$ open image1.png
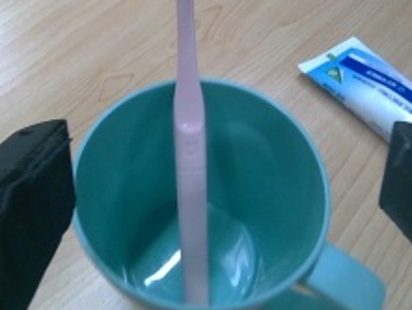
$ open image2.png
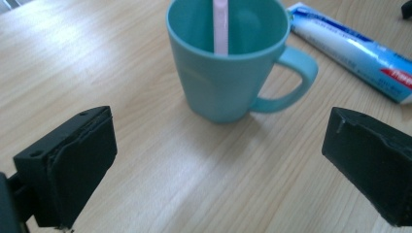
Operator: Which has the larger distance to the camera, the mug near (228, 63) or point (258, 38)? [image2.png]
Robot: point (258, 38)
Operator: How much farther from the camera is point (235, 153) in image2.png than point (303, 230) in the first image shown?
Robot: 2.0 inches
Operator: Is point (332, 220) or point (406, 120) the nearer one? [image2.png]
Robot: point (332, 220)
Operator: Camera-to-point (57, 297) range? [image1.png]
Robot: 8.3 inches
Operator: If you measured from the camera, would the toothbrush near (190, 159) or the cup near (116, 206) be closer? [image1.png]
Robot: the toothbrush
